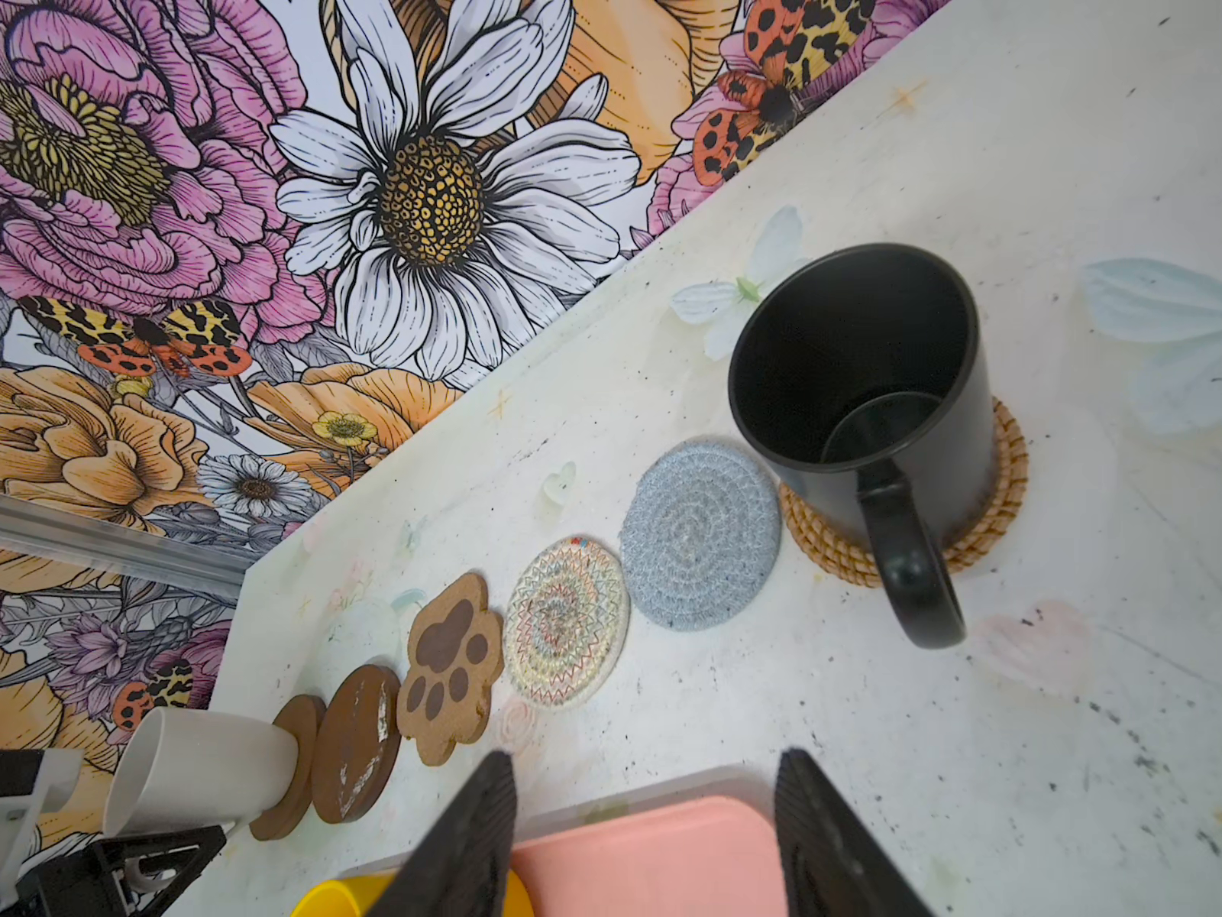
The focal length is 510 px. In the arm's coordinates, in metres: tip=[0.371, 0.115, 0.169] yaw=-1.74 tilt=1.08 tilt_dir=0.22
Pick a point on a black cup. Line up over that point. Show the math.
Black cup: pixel (861, 380)
Where the gripper would land: (869, 775)
Error right in the image ≈ 0.036 m
Error up in the image ≈ 0.150 m
Image right, in the arm's axes = (cos(yaw), sin(yaw)) = (cos(-1.74), sin(-1.74)) = (-0.168, -0.986)
Image up, in the arm's axes = (-sin(yaw), cos(yaw)) = (0.986, -0.168)
Move = error right × image right + error up × image up = 0.036 × (-0.168, -0.986) + 0.150 × (0.986, -0.168) = (0.142, -0.061) m
Goal = tip + move = (0.371, 0.115) + (0.142, -0.061) = (0.513, 0.054) m
Length of the move = √(0.142² + (-0.061)²) = 0.155 m
Lined up to begin with (within 0.02 m)? 0.155 ≥ 0.02, so no
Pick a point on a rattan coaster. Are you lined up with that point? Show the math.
Rattan coaster: pixel (997, 513)
Where the gripper would land: (869, 775)
Error right in the image ≈ 0.071 m
Error up in the image ≈ 0.089 m
Image right, in the arm's axes = (cos(yaw), sin(yaw)) = (cos(-1.74), sin(-1.74)) = (-0.168, -0.986)
Image up, in the arm's axes = (-sin(yaw), cos(yaw)) = (0.986, -0.168)
Move = error right × image right + error up × image up = 0.071 × (-0.168, -0.986) + 0.089 × (0.986, -0.168) = (0.076, -0.085) m
Goal = tip + move = (0.371, 0.115) + (0.076, -0.085) = (0.447, 0.030) m
Length of the move = √(0.076² + (-0.085)²) = 0.114 m
Lined up (within 0.02 m)? 0.114 ≥ 0.02, so no
